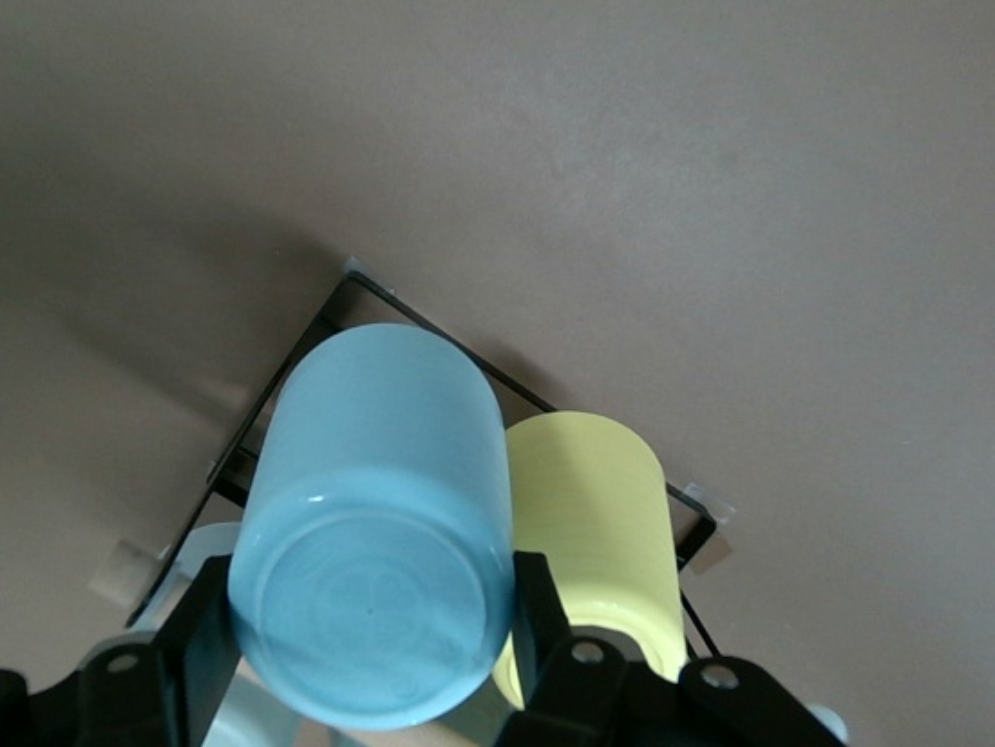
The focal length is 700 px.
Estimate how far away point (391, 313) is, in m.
0.336
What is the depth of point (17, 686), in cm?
10.6
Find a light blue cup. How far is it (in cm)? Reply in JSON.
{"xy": [373, 561], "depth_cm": 13.5}
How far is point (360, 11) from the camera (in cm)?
30.3
